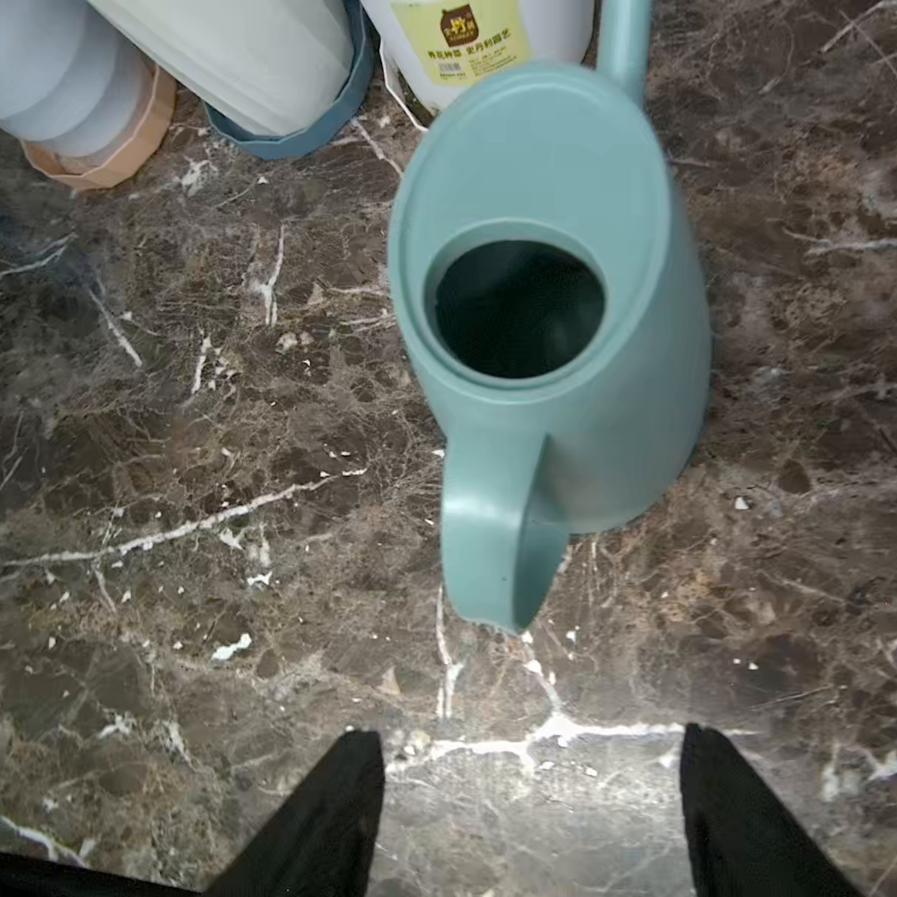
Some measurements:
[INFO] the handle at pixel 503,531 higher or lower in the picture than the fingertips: higher
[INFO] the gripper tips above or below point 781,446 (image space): below
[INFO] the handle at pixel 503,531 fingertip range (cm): 5.9
